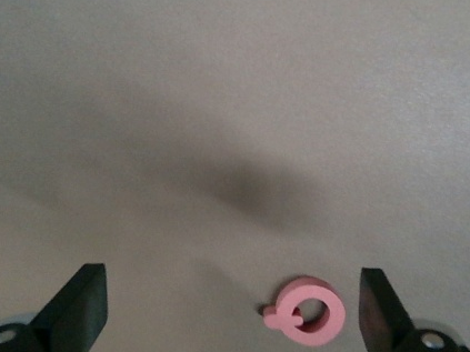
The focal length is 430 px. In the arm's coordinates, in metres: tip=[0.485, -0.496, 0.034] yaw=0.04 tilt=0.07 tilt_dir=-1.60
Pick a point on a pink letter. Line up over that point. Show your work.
Pink letter: at (310, 311)
Spot straight below the gripper: (240, 239)
Offset right in the picture ≈ 0.034 m
Offset up in the picture ≈ -0.038 m
Picture right, in the arm's axes = (cos(yaw), sin(yaw)) = (cos(0.04), sin(0.04)) = (0.999, 0.040)
Picture up, in the arm's axes = (-sin(yaw), cos(yaw)) = (-0.040, 0.999)
Move = offset right × picture right + offset up × picture up = 0.034 × (0.999, 0.040) + (-0.038) × (-0.040, 0.999) = (0.035, -0.037) m
New position = tip + move = (0.485, -0.496) + (0.035, -0.037) = (0.520, -0.533) m
Length of the move = √(0.035² + (-0.037)²) = 0.051 m
Lined up before the move (within 0.02 m)? 0.051 ≥ 0.02, so no
